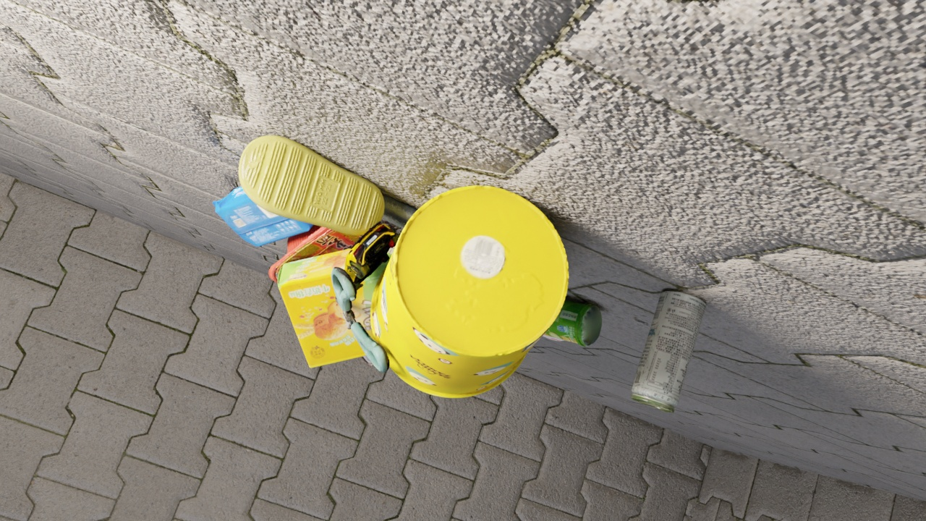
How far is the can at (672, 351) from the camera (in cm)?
84.3
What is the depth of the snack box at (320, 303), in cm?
100.6
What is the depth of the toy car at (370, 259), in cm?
86.5
